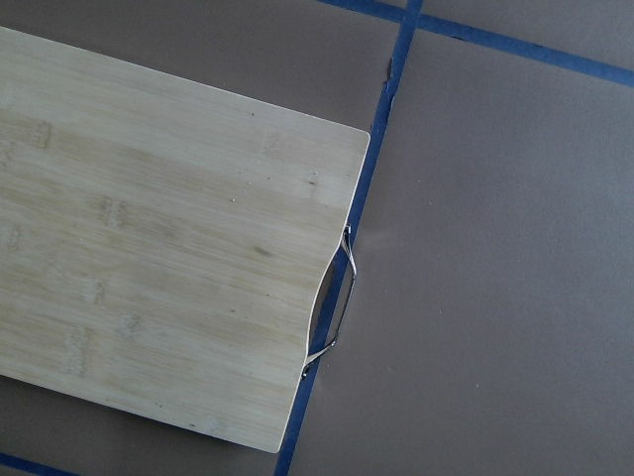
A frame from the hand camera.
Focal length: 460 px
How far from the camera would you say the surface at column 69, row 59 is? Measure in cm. That's 32.0cm.
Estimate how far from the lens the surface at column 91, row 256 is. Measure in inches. It's about 13.0in away.
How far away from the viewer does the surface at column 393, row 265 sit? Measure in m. Maybe 0.335m.
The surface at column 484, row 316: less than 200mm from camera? No
